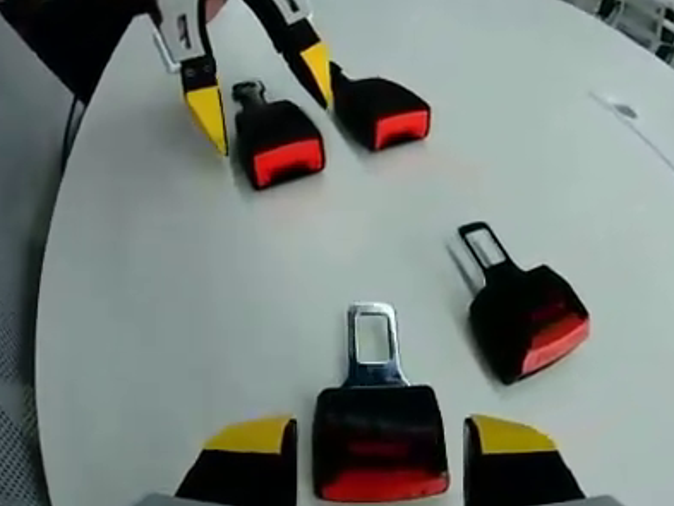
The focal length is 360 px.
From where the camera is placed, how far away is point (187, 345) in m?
0.169

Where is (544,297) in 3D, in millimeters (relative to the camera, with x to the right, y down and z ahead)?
(98, 20, 151)

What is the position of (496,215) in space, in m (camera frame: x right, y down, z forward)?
(0.105, -0.026, 0.224)

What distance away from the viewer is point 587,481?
0.123 metres

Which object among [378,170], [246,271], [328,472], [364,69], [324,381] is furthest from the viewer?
[364,69]

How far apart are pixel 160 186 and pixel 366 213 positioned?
15.0cm

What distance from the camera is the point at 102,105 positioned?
32.5 centimetres

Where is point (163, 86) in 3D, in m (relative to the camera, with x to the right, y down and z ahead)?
(-0.191, -0.181, 0.334)

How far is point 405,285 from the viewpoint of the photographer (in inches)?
7.52

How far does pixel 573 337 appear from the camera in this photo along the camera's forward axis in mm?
143

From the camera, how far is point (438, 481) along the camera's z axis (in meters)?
0.111

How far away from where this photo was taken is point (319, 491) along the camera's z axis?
0.388 ft

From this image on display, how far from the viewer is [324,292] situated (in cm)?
18.9

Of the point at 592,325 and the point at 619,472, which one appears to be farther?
the point at 592,325

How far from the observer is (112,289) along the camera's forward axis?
0.615 ft

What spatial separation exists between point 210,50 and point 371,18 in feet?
1.093

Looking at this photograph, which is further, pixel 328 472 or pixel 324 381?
pixel 324 381

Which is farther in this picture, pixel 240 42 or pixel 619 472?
pixel 240 42

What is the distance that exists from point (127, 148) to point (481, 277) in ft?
0.968

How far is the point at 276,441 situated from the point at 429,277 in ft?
0.431

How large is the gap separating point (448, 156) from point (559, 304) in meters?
0.149

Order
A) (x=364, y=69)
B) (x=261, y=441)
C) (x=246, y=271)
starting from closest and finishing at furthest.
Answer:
(x=261, y=441)
(x=246, y=271)
(x=364, y=69)

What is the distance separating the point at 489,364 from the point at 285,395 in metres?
0.100
